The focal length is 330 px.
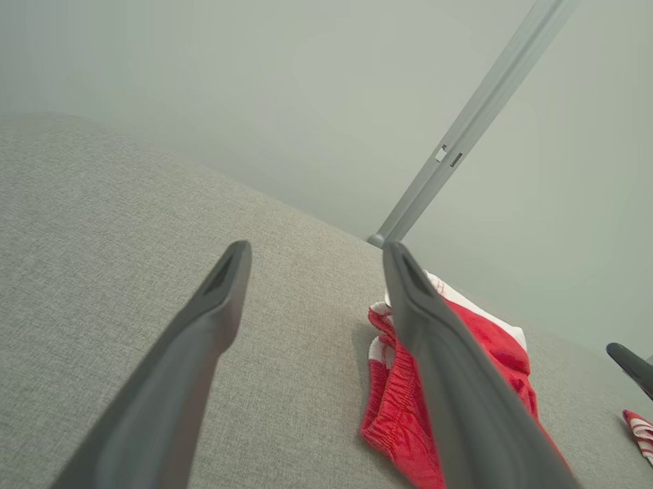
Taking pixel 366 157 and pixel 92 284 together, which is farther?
pixel 366 157

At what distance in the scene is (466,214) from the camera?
795 millimetres

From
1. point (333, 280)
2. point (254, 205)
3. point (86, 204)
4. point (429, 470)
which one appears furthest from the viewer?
point (254, 205)

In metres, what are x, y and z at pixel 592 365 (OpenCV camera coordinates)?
(0.422, 0.192, 0.539)

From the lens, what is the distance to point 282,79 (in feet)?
2.059

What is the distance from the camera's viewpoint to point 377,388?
25.9 cm

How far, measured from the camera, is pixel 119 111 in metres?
0.650

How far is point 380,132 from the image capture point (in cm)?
68.6

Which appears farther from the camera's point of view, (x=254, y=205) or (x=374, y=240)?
(x=374, y=240)

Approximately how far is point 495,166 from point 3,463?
2.734 feet

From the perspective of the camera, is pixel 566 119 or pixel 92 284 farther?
pixel 566 119

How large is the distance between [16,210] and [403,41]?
2.067ft

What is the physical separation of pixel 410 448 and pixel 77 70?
2.707ft

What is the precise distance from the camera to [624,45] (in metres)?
0.602

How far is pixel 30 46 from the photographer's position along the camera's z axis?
577mm

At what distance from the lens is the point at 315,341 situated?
273 millimetres

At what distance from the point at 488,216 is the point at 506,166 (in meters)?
0.124

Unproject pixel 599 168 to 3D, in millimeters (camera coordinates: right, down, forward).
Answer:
(595, -167, 729)

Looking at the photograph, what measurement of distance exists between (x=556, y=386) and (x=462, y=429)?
458mm

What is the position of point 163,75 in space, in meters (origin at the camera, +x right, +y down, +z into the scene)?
(-0.318, -0.333, 0.617)

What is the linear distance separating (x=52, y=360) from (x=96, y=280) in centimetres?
6.1

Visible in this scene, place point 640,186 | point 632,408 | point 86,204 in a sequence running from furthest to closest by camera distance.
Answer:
point 640,186 → point 632,408 → point 86,204

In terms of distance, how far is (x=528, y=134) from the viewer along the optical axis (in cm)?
69.4
